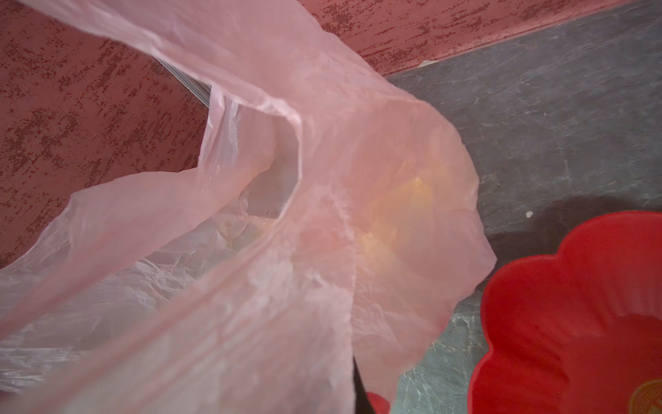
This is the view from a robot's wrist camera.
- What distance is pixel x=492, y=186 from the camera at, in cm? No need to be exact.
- Around 28 centimeters.
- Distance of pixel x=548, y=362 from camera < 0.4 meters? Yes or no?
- Yes.
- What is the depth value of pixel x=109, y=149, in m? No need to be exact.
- Close to 0.50 meters.
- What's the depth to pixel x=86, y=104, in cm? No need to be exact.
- 47 centimeters.
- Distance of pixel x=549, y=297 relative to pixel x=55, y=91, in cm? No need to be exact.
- About 79 centimeters, straight-line.
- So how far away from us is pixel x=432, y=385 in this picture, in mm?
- Somewhere near 227 millimeters.
